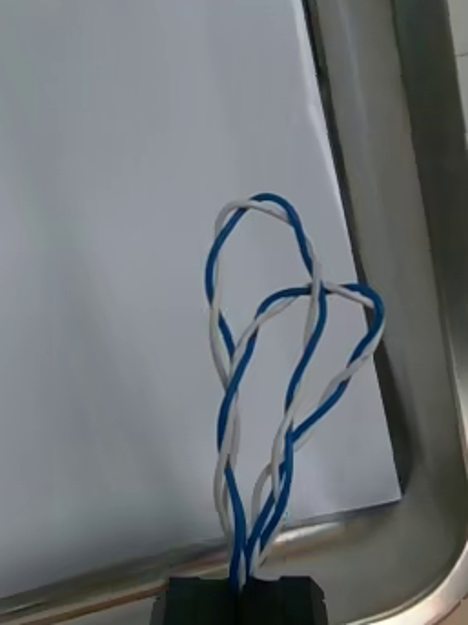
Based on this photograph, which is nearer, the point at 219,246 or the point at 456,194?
the point at 456,194

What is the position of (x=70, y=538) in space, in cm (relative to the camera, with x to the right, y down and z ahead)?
(-4.3, 5.9, 19.4)

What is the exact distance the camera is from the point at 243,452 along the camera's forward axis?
0.193 meters

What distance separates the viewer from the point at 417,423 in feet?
0.611

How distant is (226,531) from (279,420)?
0.032 meters

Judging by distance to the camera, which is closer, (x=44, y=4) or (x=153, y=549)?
(x=44, y=4)

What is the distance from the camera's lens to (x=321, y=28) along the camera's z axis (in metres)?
0.168

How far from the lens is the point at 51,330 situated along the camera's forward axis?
178 millimetres

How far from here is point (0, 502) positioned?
0.189m

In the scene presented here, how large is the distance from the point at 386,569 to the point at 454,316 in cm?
7.1

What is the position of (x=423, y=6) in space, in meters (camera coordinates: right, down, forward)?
(0.038, -0.061, 0.139)

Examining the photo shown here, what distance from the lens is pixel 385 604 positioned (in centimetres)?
18.2

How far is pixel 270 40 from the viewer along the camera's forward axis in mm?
165

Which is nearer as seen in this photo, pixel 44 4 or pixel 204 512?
pixel 44 4

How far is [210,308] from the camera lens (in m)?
0.181

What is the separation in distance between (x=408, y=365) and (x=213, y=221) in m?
0.060

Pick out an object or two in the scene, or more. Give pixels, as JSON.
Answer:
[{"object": "twisted blue-and-white cable", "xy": [243, 514]}]

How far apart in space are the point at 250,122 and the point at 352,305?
5.3 centimetres
